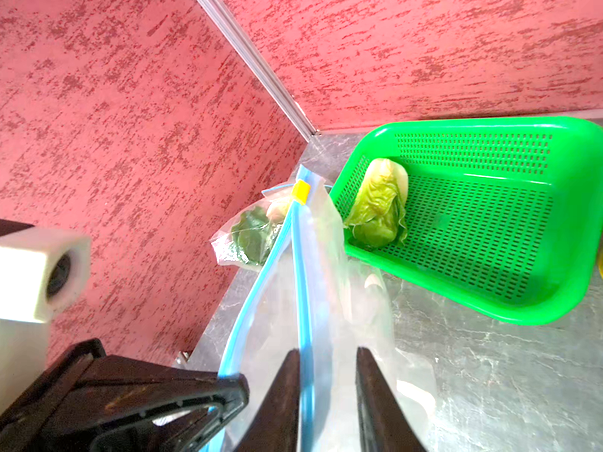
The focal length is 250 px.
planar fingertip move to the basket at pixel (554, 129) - right by 30.3 centimeters; up by 3.9 centimeters
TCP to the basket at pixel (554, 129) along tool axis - 29.1 centimeters
